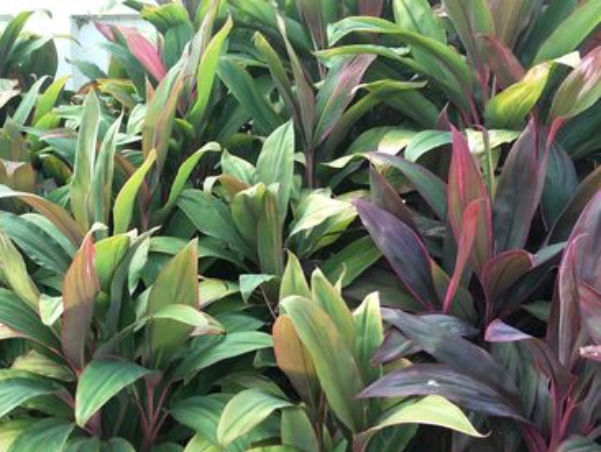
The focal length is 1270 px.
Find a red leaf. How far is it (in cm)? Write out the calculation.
Pixel: (467, 194)
Opposite edges: (454, 127), (480, 270)
Apparent span = sqrt((480 - 454)^2 + (270 - 127)^2) = 145 px
Real span: about 29.4 cm
Distance from the camera = focal length * real span / apparent span = 1270 * 29.4 / 145 = 257.5 cm
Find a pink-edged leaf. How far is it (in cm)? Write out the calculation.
Pixel: (445, 388)
Opposite edges: (365, 388), (518, 403)
Apparent span = sqrt((518 - 365)^2 + (403 - 388)^2) = 154 px
Real span: about 28.8 cm
Distance from the camera = focal length * real span / apparent span = 1270 * 28.8 / 154 = 237.5 cm
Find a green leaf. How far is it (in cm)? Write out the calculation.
Pixel: (86, 161)
Opposite edges: (81, 224), (91, 92)
Apparent span = sqrt((91 - 81)^2 + (224 - 92)^2) = 132 px
Real span: about 29.0 cm
Distance from the camera = focal length * real span / apparent span = 1270 * 29.0 / 132 = 279.0 cm
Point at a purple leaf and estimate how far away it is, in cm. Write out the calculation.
Pixel: (519, 189)
Opposite edges: (506, 249), (534, 122)
Apparent span = sqrt((534 - 506)^2 + (249 - 122)^2) = 130 px
Real span: about 26.8 cm
Distance from the camera = focal length * real span / apparent span = 1270 * 26.8 / 130 = 261.8 cm
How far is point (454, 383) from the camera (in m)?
2.38
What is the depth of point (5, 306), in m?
2.64
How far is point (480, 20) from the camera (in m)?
2.92
